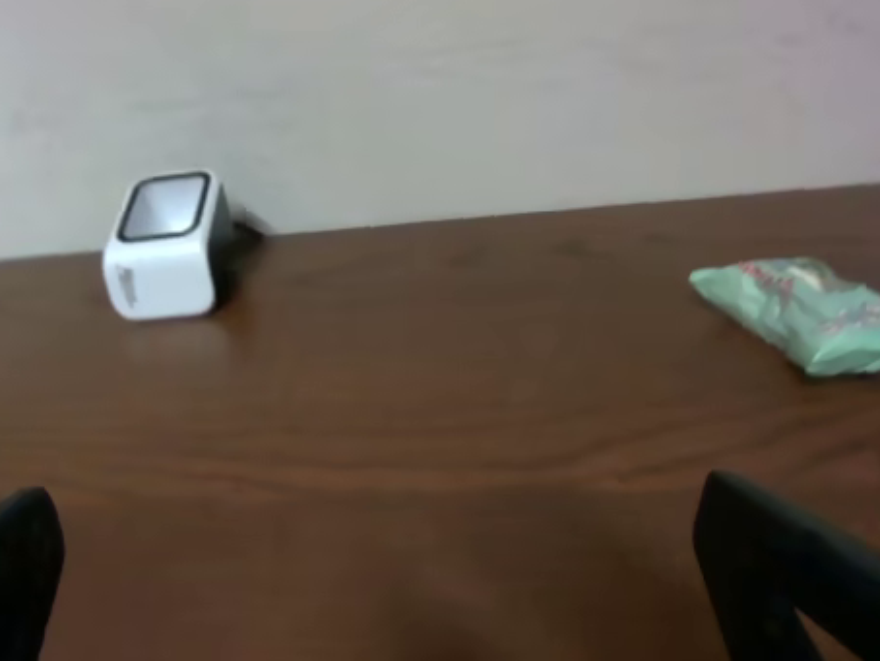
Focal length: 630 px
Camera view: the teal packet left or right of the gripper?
Right, I think.
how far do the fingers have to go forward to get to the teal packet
The teal packet: 0.235 metres.
